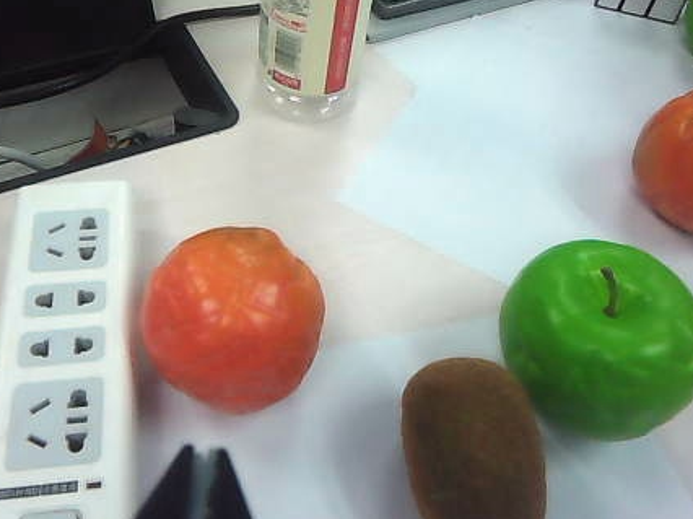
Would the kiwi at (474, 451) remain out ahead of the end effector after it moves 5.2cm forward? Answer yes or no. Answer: Yes.
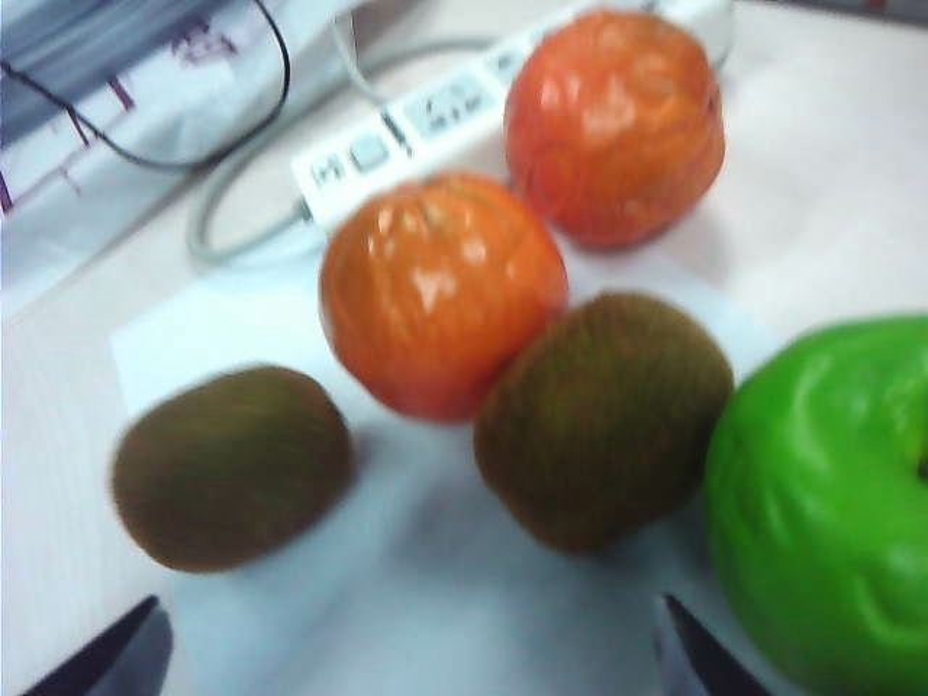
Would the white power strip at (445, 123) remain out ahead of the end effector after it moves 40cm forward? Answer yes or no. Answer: No.
